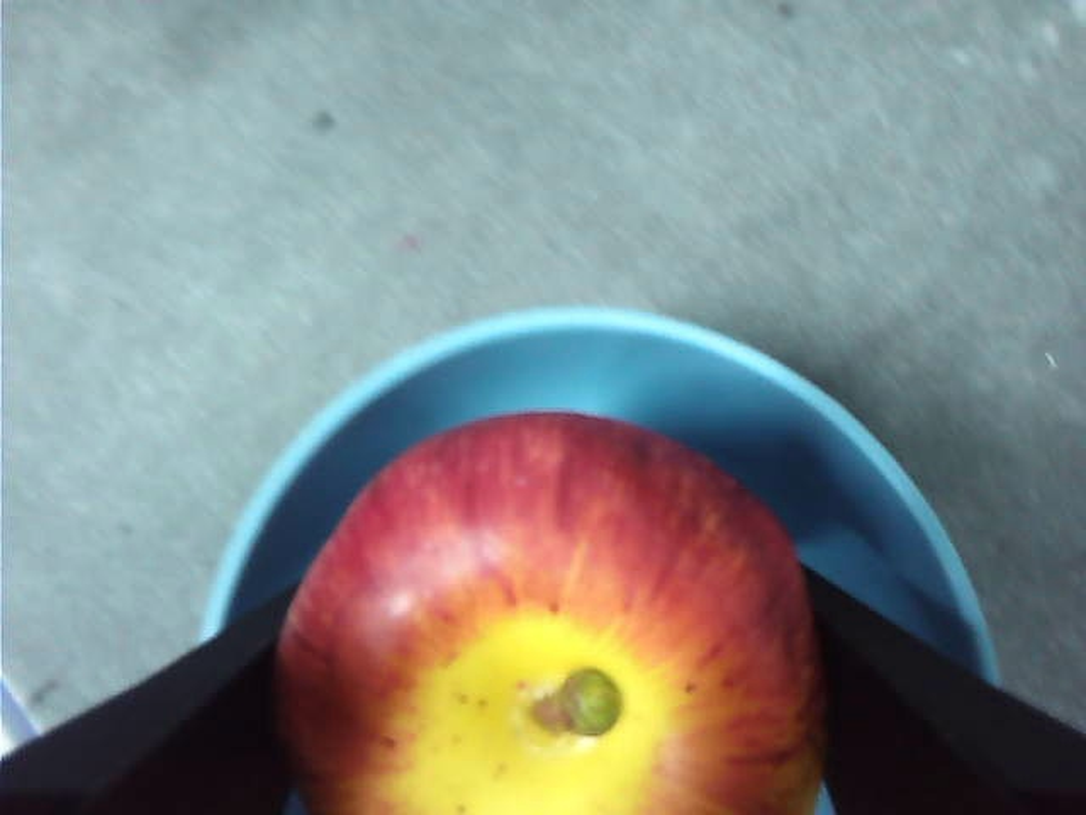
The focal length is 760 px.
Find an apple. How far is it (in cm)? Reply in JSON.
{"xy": [552, 618], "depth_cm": 8.5}
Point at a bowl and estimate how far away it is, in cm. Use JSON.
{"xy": [666, 374], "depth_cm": 13.3}
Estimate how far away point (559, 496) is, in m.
0.088
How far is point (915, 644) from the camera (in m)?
0.092
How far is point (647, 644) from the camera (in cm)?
8.5
